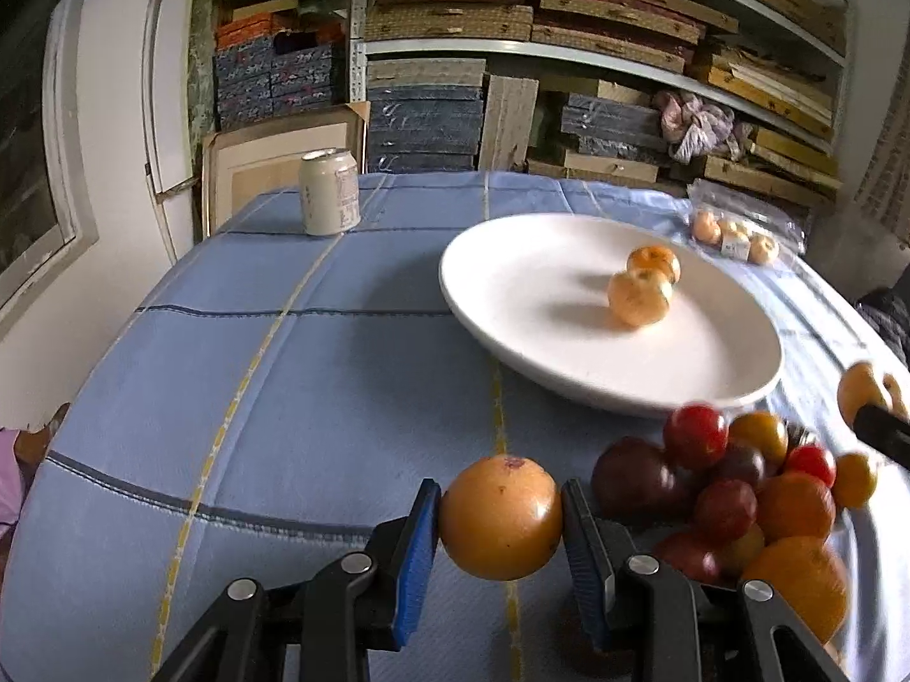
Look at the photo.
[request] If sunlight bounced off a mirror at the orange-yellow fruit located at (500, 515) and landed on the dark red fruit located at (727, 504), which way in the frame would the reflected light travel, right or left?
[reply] right
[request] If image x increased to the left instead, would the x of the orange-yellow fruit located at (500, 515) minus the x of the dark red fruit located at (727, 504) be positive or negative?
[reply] positive
